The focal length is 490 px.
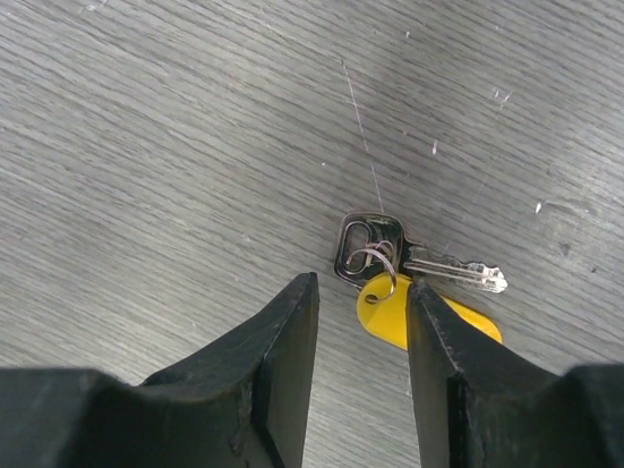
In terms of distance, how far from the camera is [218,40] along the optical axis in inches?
5.65

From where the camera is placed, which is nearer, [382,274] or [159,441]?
[159,441]

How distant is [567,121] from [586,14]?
27 millimetres

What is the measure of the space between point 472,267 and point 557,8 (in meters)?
0.075

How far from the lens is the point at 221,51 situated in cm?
14.4

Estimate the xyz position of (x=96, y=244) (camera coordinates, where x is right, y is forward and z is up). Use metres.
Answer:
(-0.073, 0.176, -0.003)

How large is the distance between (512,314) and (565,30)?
0.272 ft

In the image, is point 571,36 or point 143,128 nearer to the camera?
point 571,36

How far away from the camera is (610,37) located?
0.384ft

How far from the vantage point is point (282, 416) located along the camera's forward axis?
87mm

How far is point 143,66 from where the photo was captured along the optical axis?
0.498ft

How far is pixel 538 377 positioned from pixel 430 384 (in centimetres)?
2.1

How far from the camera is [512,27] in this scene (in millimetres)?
122

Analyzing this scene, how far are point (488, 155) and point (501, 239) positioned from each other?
0.026 m

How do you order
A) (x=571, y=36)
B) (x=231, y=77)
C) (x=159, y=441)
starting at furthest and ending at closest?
1. (x=231, y=77)
2. (x=571, y=36)
3. (x=159, y=441)

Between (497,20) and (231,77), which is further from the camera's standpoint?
(231,77)

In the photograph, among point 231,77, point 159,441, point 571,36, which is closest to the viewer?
point 159,441

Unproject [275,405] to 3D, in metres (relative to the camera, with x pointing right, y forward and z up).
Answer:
(-0.006, 0.082, -0.028)

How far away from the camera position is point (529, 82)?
125 mm

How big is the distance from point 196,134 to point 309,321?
0.069 metres

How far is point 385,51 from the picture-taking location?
0.133 m

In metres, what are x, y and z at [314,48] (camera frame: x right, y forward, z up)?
(0.001, 0.137, 0.052)

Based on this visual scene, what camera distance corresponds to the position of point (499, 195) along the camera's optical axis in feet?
0.449
